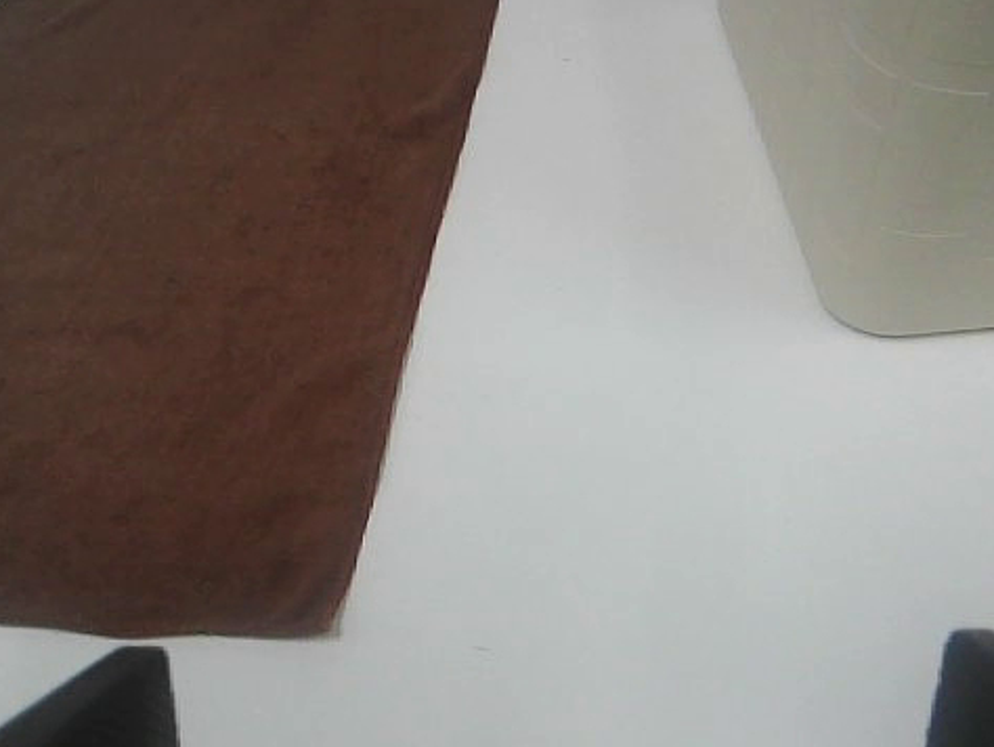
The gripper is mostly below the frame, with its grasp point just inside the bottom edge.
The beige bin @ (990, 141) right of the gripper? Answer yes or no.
yes
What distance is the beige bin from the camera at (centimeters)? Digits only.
37.9
